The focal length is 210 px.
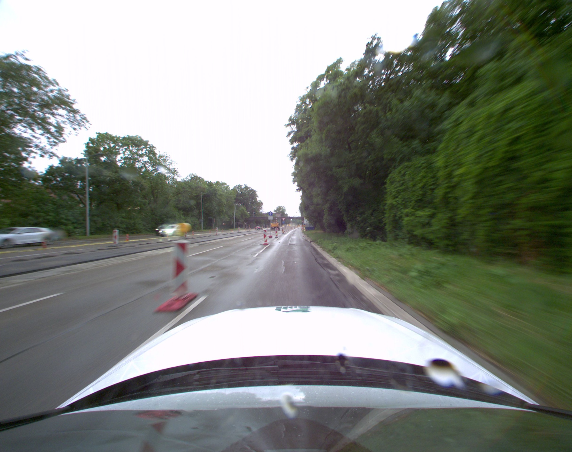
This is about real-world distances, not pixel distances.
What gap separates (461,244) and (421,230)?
1.98m

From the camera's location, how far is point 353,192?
52.7 feet

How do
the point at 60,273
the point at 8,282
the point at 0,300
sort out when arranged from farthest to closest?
the point at 60,273 → the point at 8,282 → the point at 0,300

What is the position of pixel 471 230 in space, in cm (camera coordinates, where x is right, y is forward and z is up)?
(508, 600, -15)

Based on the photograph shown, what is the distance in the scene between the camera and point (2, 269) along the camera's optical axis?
305 inches

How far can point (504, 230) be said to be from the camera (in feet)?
16.2

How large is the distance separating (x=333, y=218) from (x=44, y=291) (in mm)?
21896

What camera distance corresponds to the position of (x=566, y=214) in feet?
12.7

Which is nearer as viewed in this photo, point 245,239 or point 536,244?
point 536,244

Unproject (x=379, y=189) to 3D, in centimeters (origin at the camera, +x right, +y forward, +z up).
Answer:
(640, 1535, 249)

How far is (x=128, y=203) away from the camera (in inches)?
1380

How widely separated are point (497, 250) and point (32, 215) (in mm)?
35010

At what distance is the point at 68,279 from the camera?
626 cm

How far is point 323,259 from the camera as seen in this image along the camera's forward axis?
959 cm

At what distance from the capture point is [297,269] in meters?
7.35

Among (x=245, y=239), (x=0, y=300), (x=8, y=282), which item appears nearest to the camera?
(x=0, y=300)

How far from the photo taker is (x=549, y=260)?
4.18 m

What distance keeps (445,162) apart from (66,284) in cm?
1177

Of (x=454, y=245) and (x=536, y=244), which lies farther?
(x=454, y=245)

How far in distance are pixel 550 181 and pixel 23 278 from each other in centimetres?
1354

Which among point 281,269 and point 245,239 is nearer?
point 281,269

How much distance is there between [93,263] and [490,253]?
14261 millimetres

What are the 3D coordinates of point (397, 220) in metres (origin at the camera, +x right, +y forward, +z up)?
(5.22, 10.37, 0.22)
